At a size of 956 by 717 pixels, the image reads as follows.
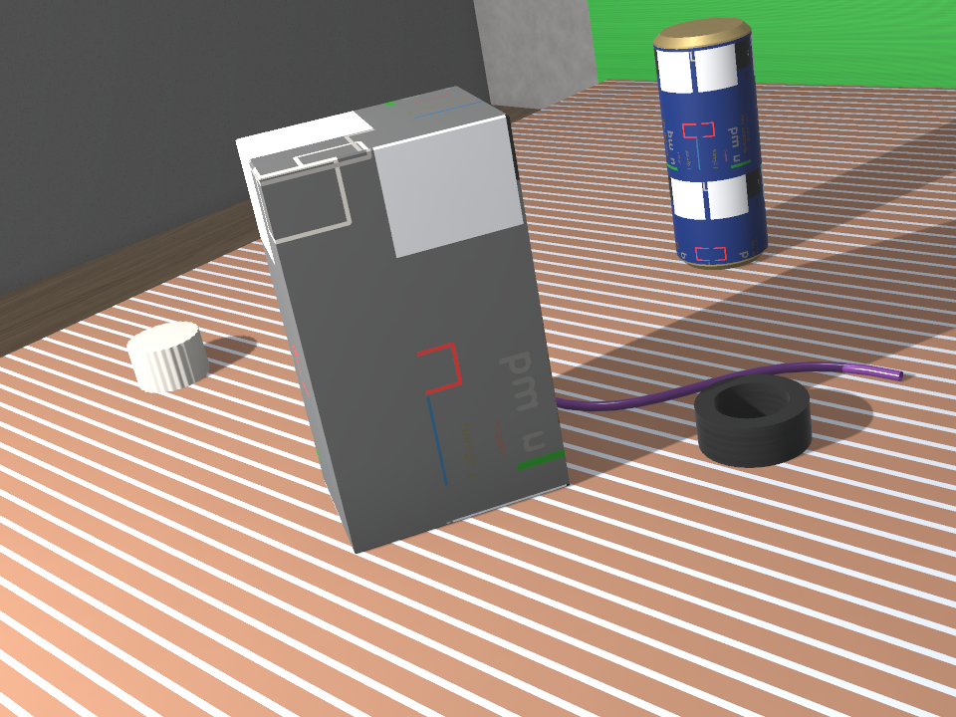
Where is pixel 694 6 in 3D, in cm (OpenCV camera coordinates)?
(19.0, -30.8, 108.4)

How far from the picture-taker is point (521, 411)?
0.506 meters

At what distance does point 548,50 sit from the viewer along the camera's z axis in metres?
4.302

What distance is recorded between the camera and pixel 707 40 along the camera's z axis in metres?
0.654

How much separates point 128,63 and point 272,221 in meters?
3.473

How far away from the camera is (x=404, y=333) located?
0.478 metres

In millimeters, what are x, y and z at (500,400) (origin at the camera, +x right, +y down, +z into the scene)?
(9, 17, 501)

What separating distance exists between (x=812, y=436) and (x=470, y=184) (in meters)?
0.187

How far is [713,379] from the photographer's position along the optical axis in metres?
0.582

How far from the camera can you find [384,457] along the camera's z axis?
0.495 m

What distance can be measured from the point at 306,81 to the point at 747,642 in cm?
387.1

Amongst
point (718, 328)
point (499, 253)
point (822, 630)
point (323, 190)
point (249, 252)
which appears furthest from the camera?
point (249, 252)

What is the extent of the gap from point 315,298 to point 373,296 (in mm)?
22

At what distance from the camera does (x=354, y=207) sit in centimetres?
45.4

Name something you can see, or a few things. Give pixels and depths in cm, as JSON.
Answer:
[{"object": "cap", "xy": [168, 357], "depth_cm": 68.3}]

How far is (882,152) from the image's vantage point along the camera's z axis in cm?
84.9

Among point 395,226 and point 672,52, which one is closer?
point 395,226

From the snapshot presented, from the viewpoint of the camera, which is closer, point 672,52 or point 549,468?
point 549,468
